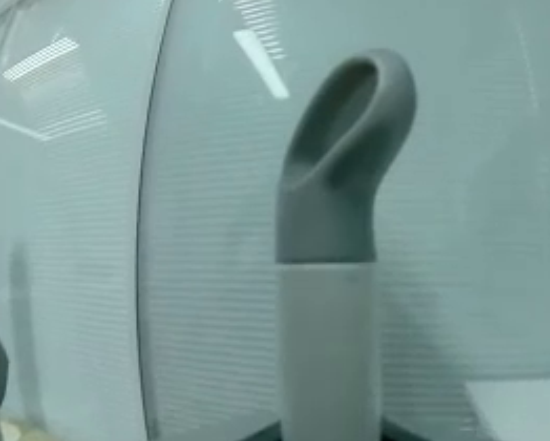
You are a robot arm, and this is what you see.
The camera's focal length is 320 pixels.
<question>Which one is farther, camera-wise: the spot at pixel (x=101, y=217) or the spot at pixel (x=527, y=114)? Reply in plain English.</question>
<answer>The spot at pixel (x=101, y=217), by depth.</answer>
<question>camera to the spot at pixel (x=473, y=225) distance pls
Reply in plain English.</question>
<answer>About 57.0cm from the camera.</answer>
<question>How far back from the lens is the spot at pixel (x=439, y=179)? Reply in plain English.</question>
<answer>Approximately 60.8cm.</answer>
